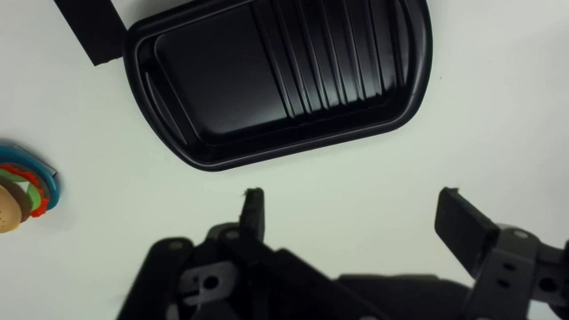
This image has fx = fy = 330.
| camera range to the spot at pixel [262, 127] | 337 mm |
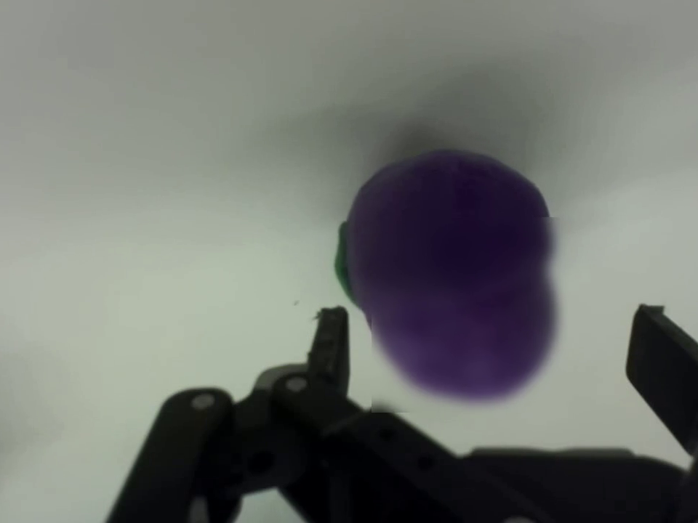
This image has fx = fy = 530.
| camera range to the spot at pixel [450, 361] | 156 mm |
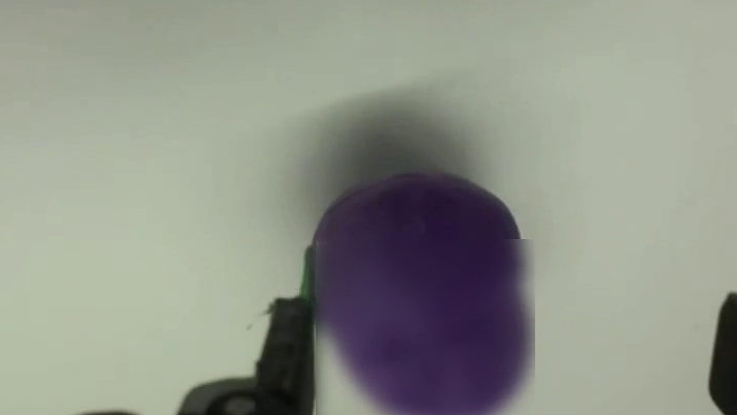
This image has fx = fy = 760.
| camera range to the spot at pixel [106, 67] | 239 mm |
